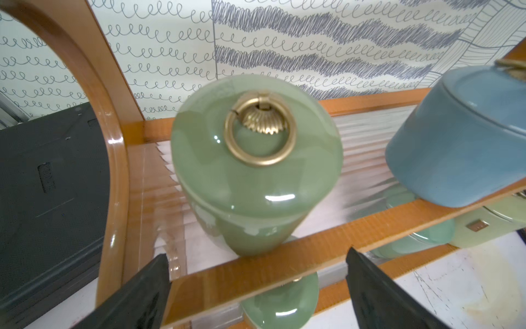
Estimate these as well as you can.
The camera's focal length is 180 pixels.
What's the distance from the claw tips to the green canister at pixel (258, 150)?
6 cm
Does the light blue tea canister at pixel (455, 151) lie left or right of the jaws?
right
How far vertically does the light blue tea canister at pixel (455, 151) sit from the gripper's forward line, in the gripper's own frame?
4 cm up
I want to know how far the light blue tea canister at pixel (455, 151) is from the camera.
12 cm
